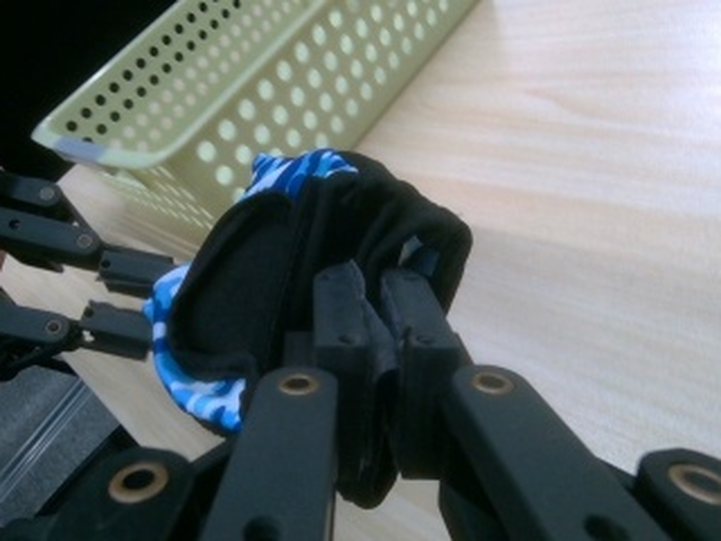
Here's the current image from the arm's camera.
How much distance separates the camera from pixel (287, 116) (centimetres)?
Maybe 25.3 cm.
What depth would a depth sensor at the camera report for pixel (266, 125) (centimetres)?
Maybe 24.4 cm.
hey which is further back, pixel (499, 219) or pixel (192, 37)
Pixel (192, 37).
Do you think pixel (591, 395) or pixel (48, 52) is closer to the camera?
Pixel (591, 395), by the look of it.
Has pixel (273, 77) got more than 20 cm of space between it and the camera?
yep
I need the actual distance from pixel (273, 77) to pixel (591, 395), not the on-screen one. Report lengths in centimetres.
Estimated: 19.3 cm.
